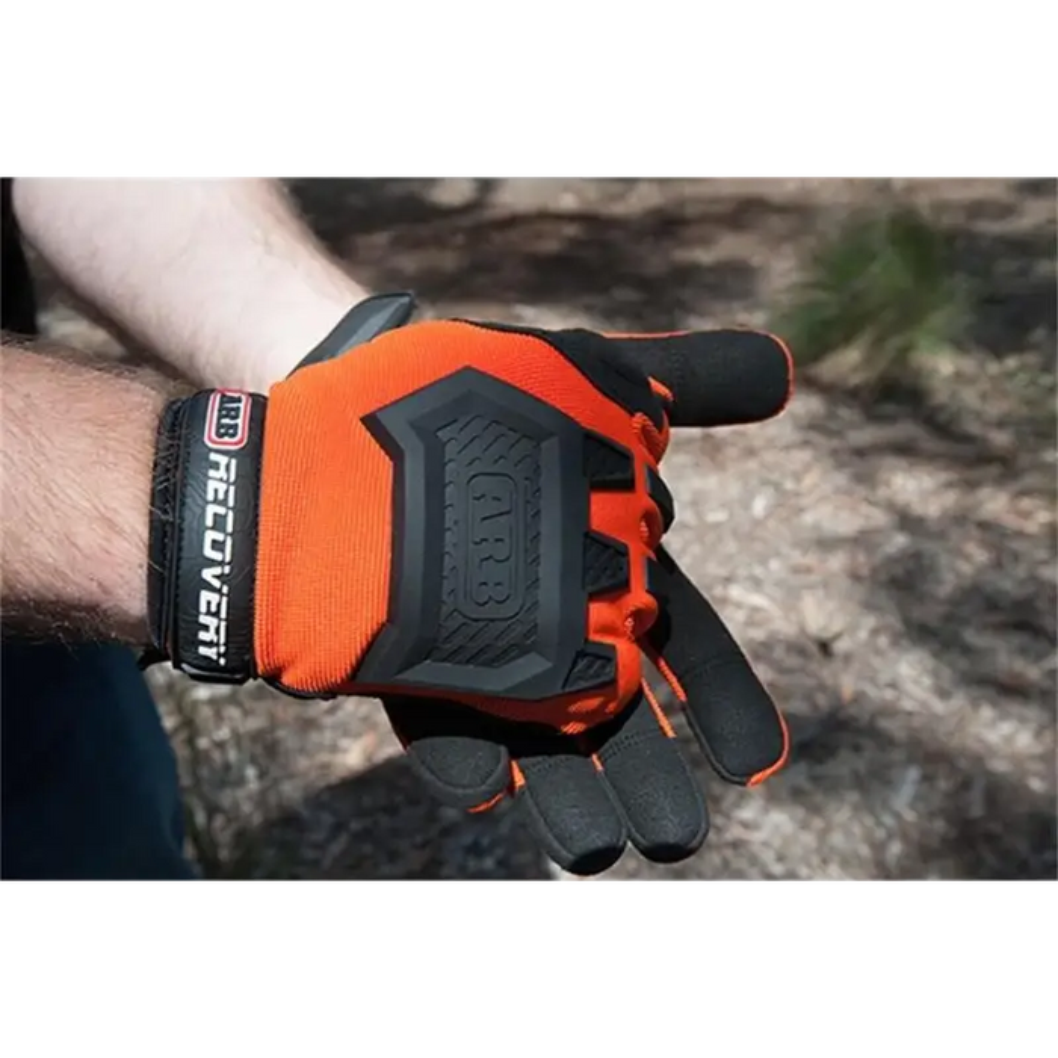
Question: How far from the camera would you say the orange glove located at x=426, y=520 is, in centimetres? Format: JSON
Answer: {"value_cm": 60}

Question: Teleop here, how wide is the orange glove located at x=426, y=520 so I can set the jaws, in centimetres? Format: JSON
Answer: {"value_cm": 12}

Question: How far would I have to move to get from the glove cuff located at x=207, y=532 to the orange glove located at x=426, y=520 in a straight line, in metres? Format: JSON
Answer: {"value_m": 0.06}

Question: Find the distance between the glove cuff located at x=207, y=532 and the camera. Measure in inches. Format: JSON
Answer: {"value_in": 24}

